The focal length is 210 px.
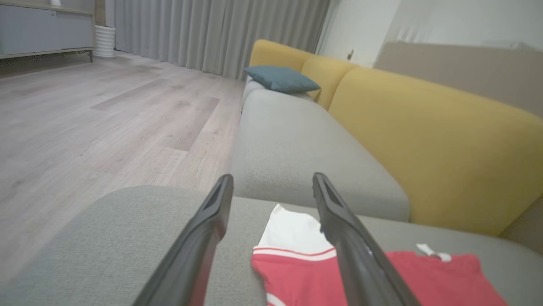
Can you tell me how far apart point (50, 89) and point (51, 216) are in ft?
4.500

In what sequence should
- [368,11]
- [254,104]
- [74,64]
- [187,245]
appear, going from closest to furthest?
[187,245], [254,104], [368,11], [74,64]

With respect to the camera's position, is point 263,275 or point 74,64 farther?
point 74,64

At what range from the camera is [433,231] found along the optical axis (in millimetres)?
465

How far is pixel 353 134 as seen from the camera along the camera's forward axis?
3.751 feet

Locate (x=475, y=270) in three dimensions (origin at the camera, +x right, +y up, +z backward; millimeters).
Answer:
(354, -188, -338)

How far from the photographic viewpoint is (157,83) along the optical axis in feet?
7.063

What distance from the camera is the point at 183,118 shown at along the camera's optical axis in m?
1.544

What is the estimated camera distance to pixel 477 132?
0.544 m

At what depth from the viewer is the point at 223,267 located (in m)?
0.263

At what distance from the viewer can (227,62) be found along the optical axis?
3.325 metres

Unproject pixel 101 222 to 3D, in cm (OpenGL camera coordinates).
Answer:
(-24.3, -8.7, -28.8)

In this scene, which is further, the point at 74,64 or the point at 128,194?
the point at 74,64

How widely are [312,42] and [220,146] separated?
283.5 cm

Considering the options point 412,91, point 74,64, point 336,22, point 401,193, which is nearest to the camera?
point 401,193

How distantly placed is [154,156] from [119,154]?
0.498ft

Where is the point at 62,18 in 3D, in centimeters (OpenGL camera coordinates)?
(-185.1, 126.5, -169.6)

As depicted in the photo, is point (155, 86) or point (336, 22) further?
point (336, 22)

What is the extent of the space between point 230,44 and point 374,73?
8.974 ft

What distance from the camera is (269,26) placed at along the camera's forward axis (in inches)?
123.00

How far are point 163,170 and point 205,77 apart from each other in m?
2.420

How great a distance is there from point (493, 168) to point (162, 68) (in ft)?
10.996

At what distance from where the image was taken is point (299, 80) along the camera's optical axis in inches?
64.19
